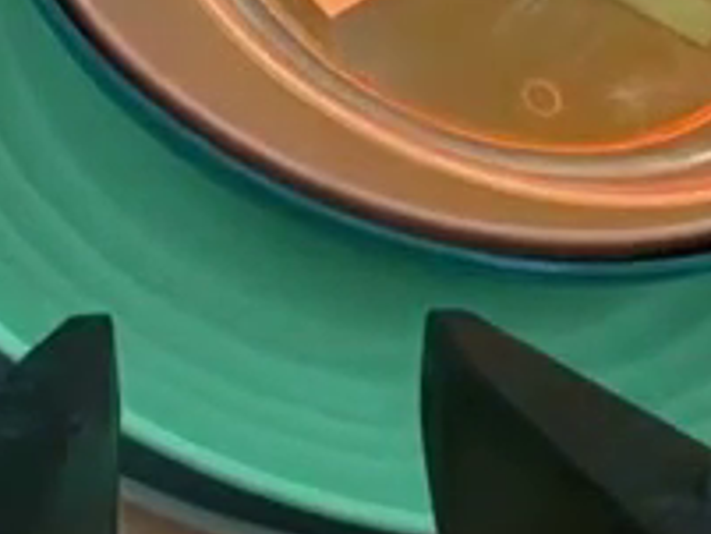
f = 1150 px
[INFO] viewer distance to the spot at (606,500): 7.4 centimetres.
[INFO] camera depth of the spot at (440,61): 21.7 centimetres.
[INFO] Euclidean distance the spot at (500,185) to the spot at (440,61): 3.4 centimetres.
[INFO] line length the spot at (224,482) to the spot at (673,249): 8.1 centimetres.
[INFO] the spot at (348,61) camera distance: 21.1 centimetres.
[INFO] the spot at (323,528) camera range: 16.8 centimetres.
